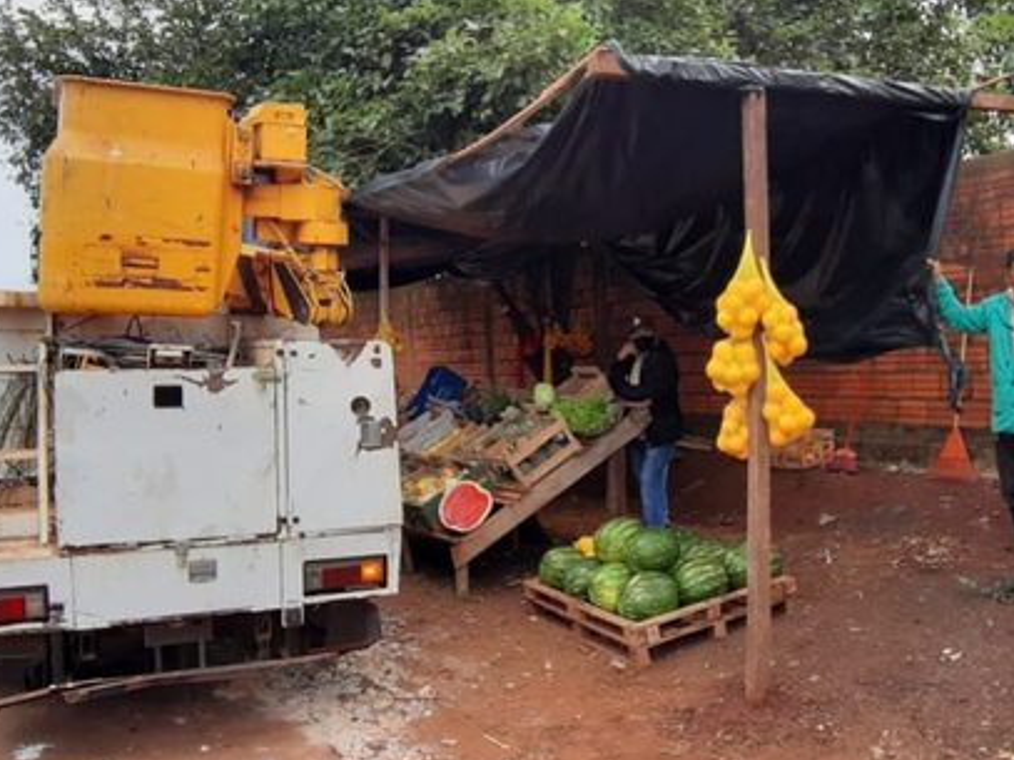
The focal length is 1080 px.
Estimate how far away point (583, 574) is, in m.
6.797
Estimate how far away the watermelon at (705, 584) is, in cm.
623.8
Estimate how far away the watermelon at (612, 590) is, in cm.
641.2
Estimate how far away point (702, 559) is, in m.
6.488
